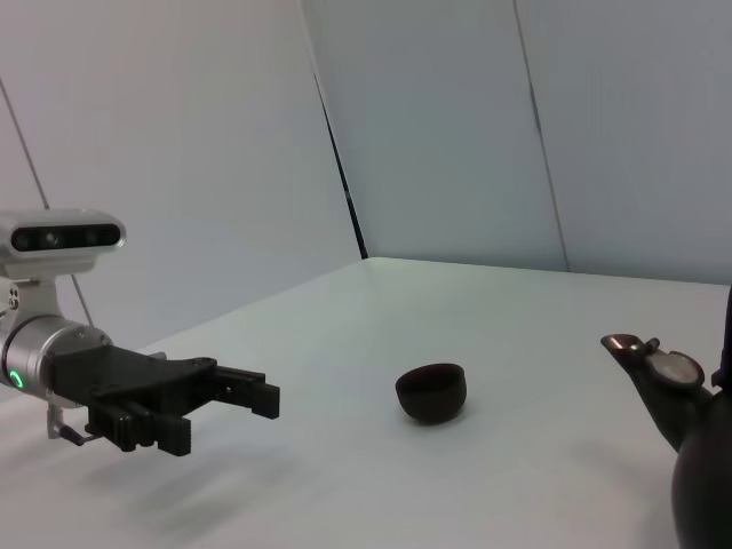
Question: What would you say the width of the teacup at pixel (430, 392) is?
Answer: About 0.049 meters.

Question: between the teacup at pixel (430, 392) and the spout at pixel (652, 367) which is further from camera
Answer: The teacup.

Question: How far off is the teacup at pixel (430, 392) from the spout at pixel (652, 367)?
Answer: About 0.204 meters.

